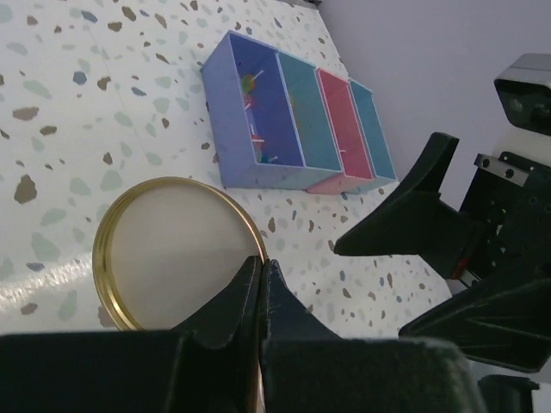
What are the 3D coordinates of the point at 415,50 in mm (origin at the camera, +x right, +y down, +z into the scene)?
(269, -319, 667)

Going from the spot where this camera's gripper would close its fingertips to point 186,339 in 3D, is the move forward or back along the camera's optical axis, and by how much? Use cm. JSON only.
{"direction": "back", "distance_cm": 11.2}

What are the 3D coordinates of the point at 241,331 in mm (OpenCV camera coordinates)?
(-9, 27, 73)

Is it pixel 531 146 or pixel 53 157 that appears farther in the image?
pixel 53 157

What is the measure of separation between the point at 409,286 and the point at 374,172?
9.41 inches

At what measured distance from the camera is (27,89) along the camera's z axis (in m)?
0.294

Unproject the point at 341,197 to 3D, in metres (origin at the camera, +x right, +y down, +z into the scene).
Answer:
(0.099, -0.020, 0.555)

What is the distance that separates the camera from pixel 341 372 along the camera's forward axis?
0.031m

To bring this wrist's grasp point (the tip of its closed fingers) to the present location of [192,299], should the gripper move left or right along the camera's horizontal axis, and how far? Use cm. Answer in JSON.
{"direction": "left", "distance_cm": 3.2}

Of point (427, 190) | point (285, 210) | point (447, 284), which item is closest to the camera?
point (427, 190)

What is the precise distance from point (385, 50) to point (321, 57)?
0.151m

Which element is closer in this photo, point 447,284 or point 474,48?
point 474,48

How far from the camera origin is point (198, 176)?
384 millimetres

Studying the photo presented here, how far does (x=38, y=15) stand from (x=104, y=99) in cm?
9.5

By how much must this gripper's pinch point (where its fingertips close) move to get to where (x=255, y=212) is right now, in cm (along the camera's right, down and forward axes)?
(-2.4, -2.1, 27.6)

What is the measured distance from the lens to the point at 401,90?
2.312ft

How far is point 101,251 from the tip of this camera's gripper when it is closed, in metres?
0.075

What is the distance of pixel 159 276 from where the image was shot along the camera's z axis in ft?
0.502

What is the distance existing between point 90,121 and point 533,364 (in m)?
0.390

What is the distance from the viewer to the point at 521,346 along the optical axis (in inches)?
7.22

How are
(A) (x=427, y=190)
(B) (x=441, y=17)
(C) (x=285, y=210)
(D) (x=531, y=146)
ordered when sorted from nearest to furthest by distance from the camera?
(D) (x=531, y=146) < (A) (x=427, y=190) < (C) (x=285, y=210) < (B) (x=441, y=17)

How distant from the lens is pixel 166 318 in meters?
0.156

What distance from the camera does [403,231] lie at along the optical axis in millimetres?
266

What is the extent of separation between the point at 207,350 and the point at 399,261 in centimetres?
61.9

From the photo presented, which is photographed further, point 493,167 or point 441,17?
point 441,17

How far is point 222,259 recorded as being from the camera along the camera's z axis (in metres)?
0.146

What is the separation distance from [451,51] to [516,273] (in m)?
0.602
